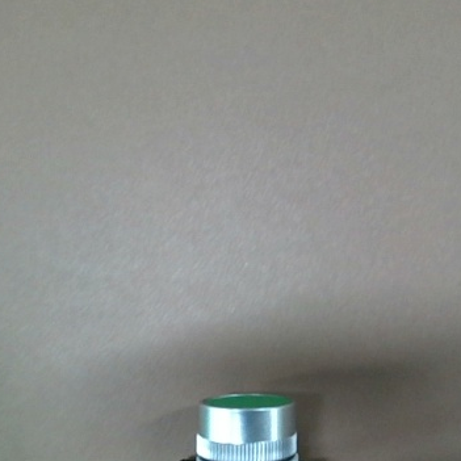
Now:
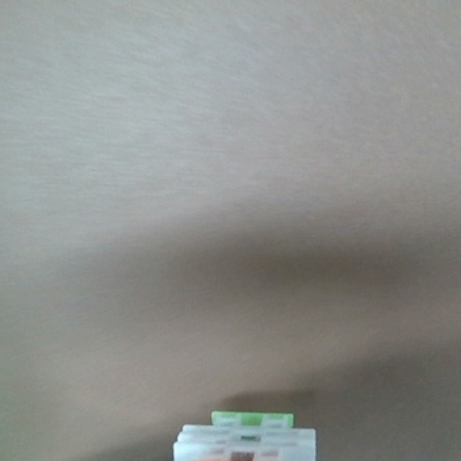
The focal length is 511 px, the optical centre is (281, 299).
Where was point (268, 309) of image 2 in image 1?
out of view
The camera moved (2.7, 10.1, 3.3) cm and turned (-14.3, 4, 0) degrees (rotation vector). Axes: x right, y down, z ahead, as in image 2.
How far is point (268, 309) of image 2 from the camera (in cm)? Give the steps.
Same point in image 1: out of view, so can't triangulate
Depth by eye: about 16.4 cm
